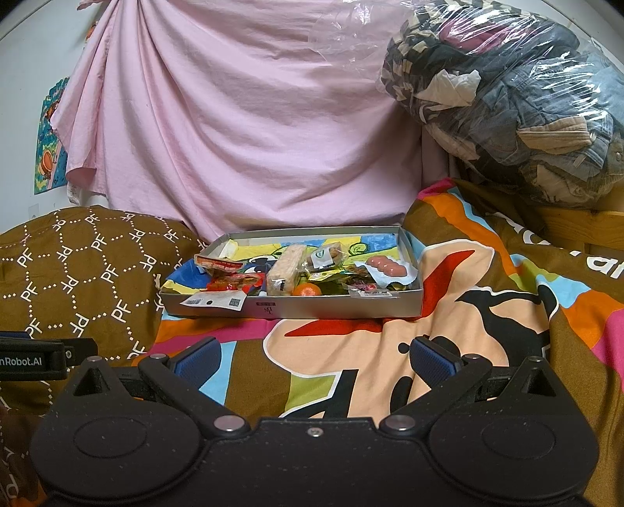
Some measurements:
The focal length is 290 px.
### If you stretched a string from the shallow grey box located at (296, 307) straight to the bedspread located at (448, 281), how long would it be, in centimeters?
19.3 centimeters or so.

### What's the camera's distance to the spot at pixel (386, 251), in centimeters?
Somewhere near 49.8 centimeters.

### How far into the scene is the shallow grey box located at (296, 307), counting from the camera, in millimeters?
About 333 millimeters from the camera.

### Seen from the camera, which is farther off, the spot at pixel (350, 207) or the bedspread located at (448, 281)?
Probably the spot at pixel (350, 207).

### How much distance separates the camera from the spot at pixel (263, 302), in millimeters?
It's roughly 337 millimeters from the lens.

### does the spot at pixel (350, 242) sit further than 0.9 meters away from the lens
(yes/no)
No

